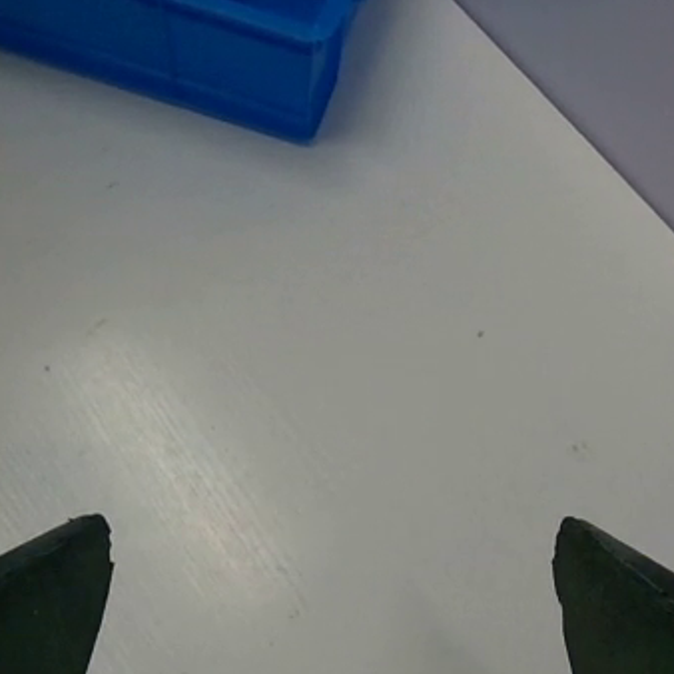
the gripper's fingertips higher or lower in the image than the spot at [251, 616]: higher
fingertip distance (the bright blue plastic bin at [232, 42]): 13.7 in
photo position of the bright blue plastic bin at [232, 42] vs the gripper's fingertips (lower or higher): higher
